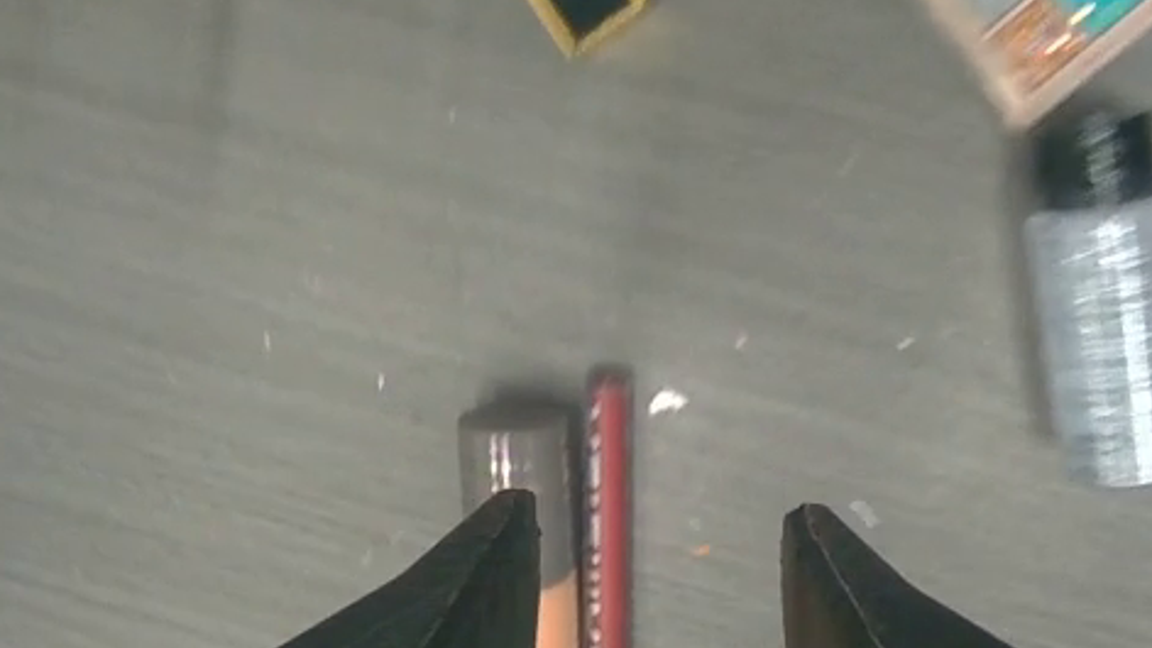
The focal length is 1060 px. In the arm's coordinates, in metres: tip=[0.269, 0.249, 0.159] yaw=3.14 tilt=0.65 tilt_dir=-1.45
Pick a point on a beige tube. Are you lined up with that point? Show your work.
Beige tube: at (512, 434)
Spot straight below the gripper: (713, 339)
Gap right in the picture ≈ -0.052 m
Gap up in the picture ≈ -0.022 m
Picture right, in the arm's axes = (cos(yaw), sin(yaw)) = (cos(3.14), sin(3.14)) = (-1.000, 0.002)
Picture up, in the arm's axes = (-sin(yaw), cos(yaw)) = (-0.002, -1.000)
Move = gap right * picture right + gap up * picture up = -0.052 * (-1.000, 0.002) + (-0.022) * (-0.002, -1.000) = (0.052, 0.022) m
New position = tip + move = (0.269, 0.249) + (0.052, 0.022) = (0.321, 0.271) m
Length of the move = sqrt(0.052^2 + 0.022^2) = 0.056 m
Lined up (within 0.02 m)? 0.056 >= 0.02, so no
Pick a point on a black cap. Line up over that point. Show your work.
Black cap: at (1096, 145)
Spot straight below the gripper: (713, 339)
Gap right in the picture ≈ 0.090 m
Gap up in the picture ≈ 0.052 m
Picture right, in the arm's axes = (cos(yaw), sin(yaw)) = (cos(3.14), sin(3.14)) = (-1.000, 0.002)
Picture up, in the arm's axes = (-sin(yaw), cos(yaw)) = (-0.002, -1.000)
Move = gap right * picture right + gap up * picture up = 0.090 * (-1.000, 0.002) + 0.052 * (-0.002, -1.000) = (-0.090, -0.052) m
New position = tip + move = (0.269, 0.249) + (-0.090, -0.052) = (0.179, 0.197) m
Length of the move = sqrt((-0.090)^2 + (-0.052)^2) = 0.104 m
Lined up already (within 0.02 m)? 0.104 >= 0.02, so no
